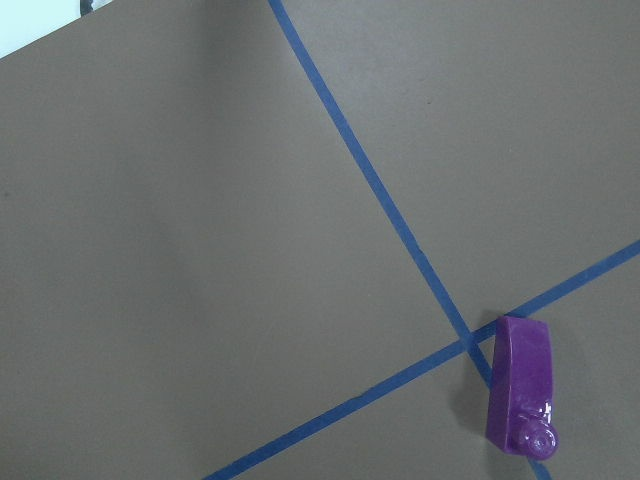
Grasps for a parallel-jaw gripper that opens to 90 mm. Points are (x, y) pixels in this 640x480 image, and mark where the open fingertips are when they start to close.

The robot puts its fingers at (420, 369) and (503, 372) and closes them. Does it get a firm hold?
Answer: No

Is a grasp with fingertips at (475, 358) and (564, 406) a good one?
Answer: Yes

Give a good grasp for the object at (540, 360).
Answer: [[485, 378], [557, 387]]

